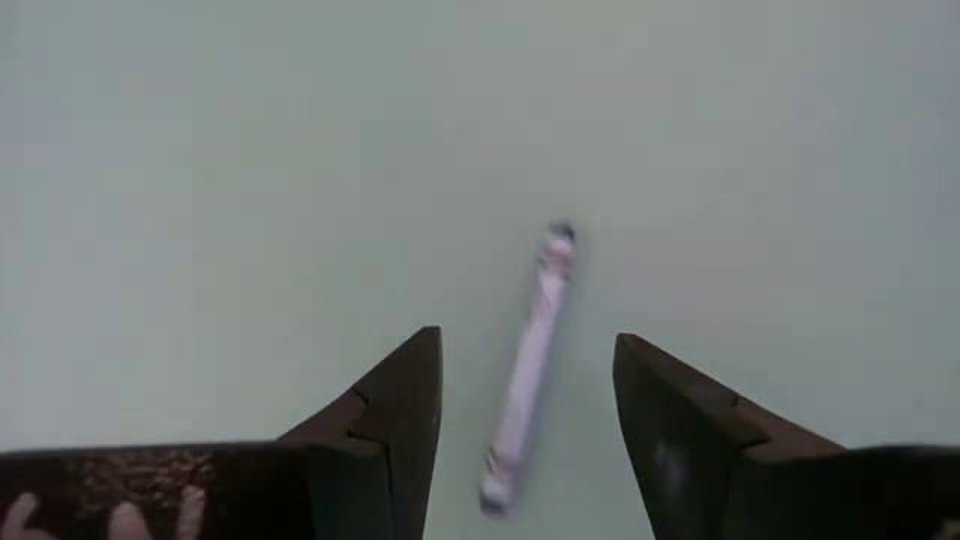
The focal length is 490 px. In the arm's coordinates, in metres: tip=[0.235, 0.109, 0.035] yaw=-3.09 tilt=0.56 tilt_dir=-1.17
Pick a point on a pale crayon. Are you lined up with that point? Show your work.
Pale crayon: pixel (528, 365)
Spot straight below the gripper: (550, 354)
Error right in the picture ≈ -0.007 m
Error up in the picture ≈ -0.004 m
Picture right, in the arm's axes = (cos(yaw), sin(yaw)) = (cos(-3.09), sin(-3.09)) = (-0.999, -0.052)
Picture up, in the arm's axes = (-sin(yaw), cos(yaw)) = (0.052, -0.999)
Move = error right × picture right + error up × picture up = -0.007 × (-0.999, -0.052) + (-0.004) × (0.052, -0.999) = (0.007, 0.004) m
New position = tip + move = (0.235, 0.109) + (0.007, 0.004) = (0.242, 0.113) m
Length of the move = √(0.007² + 0.004²) = 0.008 m
Lined up (within 0.02 m)? 0.008 < 0.02, so yes
